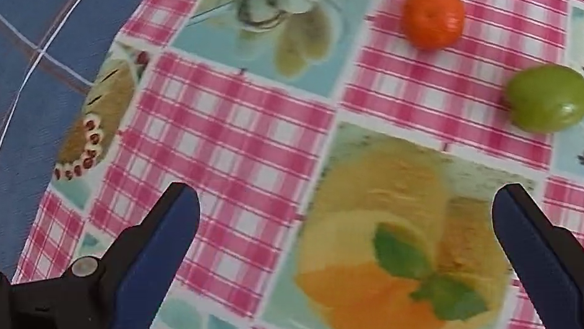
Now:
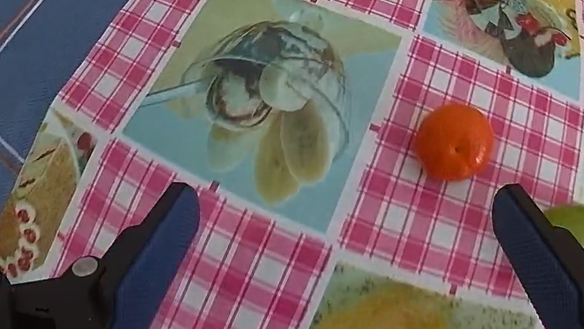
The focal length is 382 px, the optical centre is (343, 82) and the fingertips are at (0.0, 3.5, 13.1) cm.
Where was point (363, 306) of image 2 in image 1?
[364, 160]
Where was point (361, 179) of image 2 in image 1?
[358, 56]
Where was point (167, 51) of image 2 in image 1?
out of view
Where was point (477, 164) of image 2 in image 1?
[452, 32]
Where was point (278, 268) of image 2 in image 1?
[292, 129]
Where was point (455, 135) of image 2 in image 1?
[425, 4]
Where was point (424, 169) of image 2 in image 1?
[413, 47]
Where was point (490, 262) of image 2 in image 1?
[481, 123]
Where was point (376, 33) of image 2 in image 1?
out of view
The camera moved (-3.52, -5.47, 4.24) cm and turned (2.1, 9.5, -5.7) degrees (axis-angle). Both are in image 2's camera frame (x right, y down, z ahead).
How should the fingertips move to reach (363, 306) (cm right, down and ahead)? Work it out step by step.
In image 1: (364, 160)
Lens distortion: too large to triangulate
Depth by eye ≈ 15.1 cm
Right of the camera ≈ 0.9 cm
Down from the camera ≈ 10.1 cm
Offset = (right, down, depth) - fingertips = (0.9, 10.1, 15.1) - (0.0, 3.5, 13.1) = (0.9, 6.6, 2.0) cm
If I closed now, would that point be between the fingertips? no
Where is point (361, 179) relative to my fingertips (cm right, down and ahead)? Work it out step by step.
In image 1: (358, 56)
Lens distortion: small
With the camera's turn undone = (358, 56) rotated by (-2.1, -9.5, 5.7) degrees = (296, 68)
Disparity in y = 68 - 179 = -111 px
Pixels from centre = 68 - 82 = -14 px
Depth = (focal length × move down - pixels from centre × move ahead) / disparity = (382 × (-5.47) - (-14) × 4.24) / (-111) = (-2089.54 - (-59.36)) / (-111) = -2030.18 / (-111) = 18.3 cm
Right of the camera ≈ 0.9 cm
Down from the camera ≈ 4.8 cm
Offset = (right, down, depth) - fingertips = (0.9, 4.8, 18.3) - (0.0, 3.5, 13.1) = (0.9, 1.3, 5.2) cm
If I closed now, would that point be between the fingertips? no
